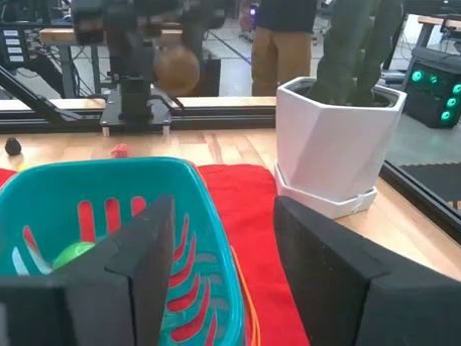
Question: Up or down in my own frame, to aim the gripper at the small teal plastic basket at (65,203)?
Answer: down

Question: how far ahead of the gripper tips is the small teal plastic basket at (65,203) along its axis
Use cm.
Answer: 19.1

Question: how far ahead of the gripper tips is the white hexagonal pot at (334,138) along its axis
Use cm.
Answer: 24.0

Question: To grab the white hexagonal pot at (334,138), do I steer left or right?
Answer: right

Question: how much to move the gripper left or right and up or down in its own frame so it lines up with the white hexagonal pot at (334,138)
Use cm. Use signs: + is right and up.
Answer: [14.2, -4.3]

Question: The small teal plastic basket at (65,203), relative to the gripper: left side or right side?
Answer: left

